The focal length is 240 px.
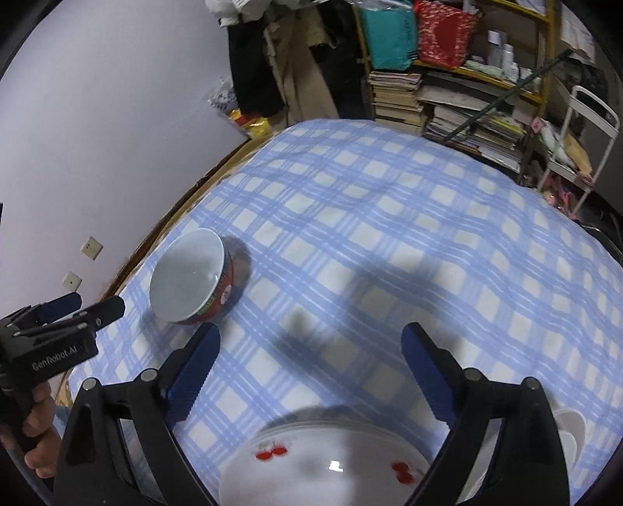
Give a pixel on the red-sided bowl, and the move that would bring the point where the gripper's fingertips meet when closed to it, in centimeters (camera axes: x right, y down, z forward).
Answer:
[193, 278], offset (-14.5, -1.1, 14.0)

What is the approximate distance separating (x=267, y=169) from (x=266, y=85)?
2.226 ft

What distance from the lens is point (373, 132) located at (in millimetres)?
365

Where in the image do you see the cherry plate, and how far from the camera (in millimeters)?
(331, 463), 150 millimeters

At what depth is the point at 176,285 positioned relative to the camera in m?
0.261

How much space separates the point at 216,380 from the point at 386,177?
1.048ft

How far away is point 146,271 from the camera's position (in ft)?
1.091

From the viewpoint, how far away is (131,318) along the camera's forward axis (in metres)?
0.288

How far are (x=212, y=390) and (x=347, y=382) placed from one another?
0.460ft

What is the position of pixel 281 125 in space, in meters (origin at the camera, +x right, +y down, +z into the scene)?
(-0.131, -0.589, 0.945)

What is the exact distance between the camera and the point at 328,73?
780mm

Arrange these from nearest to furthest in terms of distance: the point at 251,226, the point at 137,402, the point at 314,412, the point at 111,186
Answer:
the point at 137,402, the point at 314,412, the point at 251,226, the point at 111,186

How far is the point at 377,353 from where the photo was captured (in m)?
0.193

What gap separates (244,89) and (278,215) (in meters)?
0.807

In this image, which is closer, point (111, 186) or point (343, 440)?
point (343, 440)

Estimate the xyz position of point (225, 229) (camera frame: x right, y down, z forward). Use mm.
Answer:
(-118, -40, 316)

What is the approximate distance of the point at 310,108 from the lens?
89.7cm

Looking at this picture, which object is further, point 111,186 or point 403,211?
point 111,186

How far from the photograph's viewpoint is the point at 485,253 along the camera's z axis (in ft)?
0.682
